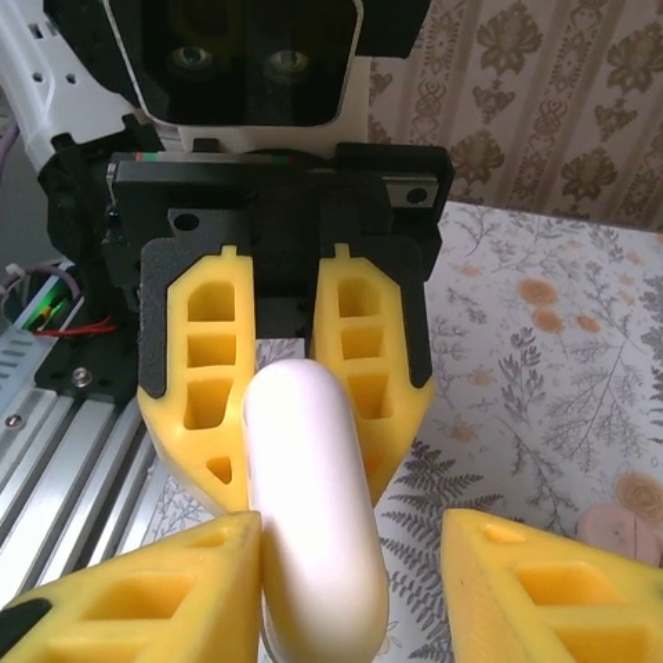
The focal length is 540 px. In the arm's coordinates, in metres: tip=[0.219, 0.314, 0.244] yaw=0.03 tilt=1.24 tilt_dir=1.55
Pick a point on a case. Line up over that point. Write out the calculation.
Case: at (312, 513)
Spot straight below the gripper: (357, 536)
Error right in the image ≈ -0.008 m
Error up in the image ≈ 0.000 m
Image right, in the arm's axes = (cos(yaw), sin(yaw)) = (cos(0.03), sin(0.03)) = (1.000, 0.030)
Image up, in the arm's axes = (-sin(yaw), cos(yaw)) = (-0.030, 1.000)
Move = error right * image right + error up * image up = -0.008 * (1.000, 0.030) + 0.000 * (-0.030, 1.000) = (-0.008, 0.000) m
New position = tip + move = (0.219, 0.314) + (-0.008, 0.000) = (0.211, 0.314) m
Distance to move = sqrt((-0.008)^2 + 0.000^2) = 0.008 m
Lined up before the move (within 0.02 m)? 0.008 < 0.02, so yes
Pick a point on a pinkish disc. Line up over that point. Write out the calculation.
Pinkish disc: at (623, 531)
Spot straight below the gripper: (357, 536)
Error right in the image ≈ 0.194 m
Error up in the image ≈ 0.103 m
Image right, in the arm's axes = (cos(yaw), sin(yaw)) = (cos(0.03), sin(0.03)) = (1.000, 0.030)
Image up, in the arm's axes = (-sin(yaw), cos(yaw)) = (-0.030, 1.000)
Move = error right * image right + error up * image up = 0.194 * (1.000, 0.030) + 0.103 * (-0.030, 1.000) = (0.191, 0.109) m
New position = tip + move = (0.219, 0.314) + (0.191, 0.109) = (0.410, 0.423) m
Distance to move = sqrt(0.191^2 + 0.109^2) = 0.220 m
Lined up before the move (within 0.02 m)? 0.220 >= 0.02, so no
